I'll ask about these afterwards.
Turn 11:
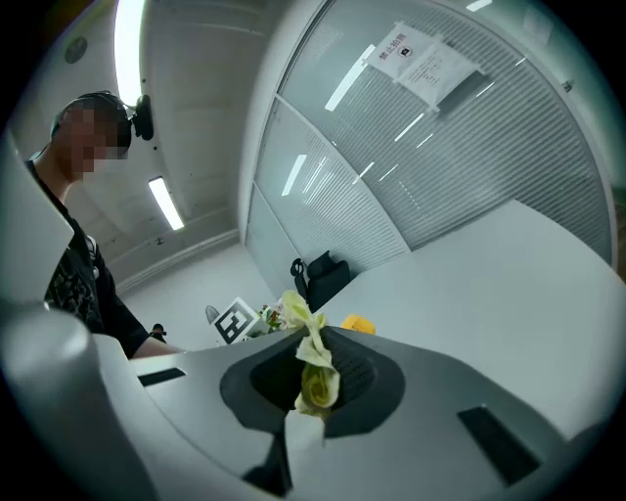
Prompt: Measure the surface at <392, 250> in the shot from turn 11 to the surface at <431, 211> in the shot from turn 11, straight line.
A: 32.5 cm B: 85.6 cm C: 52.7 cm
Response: A: 32.5 cm

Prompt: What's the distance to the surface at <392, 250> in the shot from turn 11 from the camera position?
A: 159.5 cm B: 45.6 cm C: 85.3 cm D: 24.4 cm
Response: C: 85.3 cm

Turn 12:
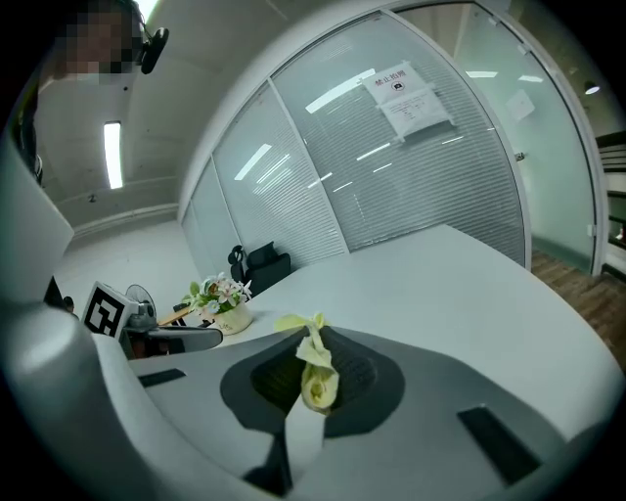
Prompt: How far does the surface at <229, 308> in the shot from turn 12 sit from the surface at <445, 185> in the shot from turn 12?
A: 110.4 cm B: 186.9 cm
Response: A: 110.4 cm

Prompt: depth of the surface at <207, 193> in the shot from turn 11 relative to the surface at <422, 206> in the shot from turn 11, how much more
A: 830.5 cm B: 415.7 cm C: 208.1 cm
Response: C: 208.1 cm

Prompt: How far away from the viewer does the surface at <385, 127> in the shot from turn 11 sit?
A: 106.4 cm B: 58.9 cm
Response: B: 58.9 cm

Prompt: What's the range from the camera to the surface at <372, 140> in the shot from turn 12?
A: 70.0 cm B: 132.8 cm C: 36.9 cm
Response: A: 70.0 cm

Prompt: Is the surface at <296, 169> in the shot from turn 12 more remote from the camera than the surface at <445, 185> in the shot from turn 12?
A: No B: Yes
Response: B: Yes

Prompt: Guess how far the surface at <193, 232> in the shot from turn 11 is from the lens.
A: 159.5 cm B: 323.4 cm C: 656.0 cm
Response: B: 323.4 cm

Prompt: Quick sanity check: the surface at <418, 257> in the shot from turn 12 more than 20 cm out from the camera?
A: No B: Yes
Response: B: Yes

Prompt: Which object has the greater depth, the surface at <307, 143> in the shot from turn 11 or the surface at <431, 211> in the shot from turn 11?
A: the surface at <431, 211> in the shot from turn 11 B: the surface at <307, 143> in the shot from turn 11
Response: B: the surface at <307, 143> in the shot from turn 11

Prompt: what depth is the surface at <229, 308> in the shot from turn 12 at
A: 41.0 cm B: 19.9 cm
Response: A: 41.0 cm

